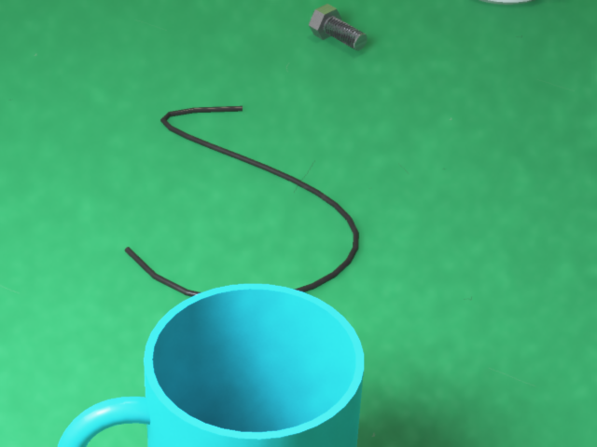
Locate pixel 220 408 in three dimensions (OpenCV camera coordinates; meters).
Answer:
(-0.033, 0.078, 0.610)

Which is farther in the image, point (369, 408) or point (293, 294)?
point (369, 408)

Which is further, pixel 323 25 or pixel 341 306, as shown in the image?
pixel 323 25

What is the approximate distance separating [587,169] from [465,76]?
4.31 inches

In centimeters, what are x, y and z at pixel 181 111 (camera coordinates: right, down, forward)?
(-6.8, -6.5, 84.1)

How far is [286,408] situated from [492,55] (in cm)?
36.9

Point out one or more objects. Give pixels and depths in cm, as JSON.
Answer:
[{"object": "bolt", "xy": [336, 28], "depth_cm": 89.9}]

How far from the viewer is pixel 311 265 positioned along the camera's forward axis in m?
0.743

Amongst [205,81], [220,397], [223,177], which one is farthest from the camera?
[205,81]

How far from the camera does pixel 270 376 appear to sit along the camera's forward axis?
602 mm

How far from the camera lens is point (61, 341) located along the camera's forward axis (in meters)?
0.694

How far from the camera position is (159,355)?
1.823ft

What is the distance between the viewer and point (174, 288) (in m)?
0.723

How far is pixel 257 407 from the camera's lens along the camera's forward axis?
2.014 ft

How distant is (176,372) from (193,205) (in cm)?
21.2

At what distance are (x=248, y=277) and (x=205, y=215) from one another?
54 mm

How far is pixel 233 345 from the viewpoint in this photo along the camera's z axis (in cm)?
59.0

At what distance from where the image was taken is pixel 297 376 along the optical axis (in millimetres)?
596
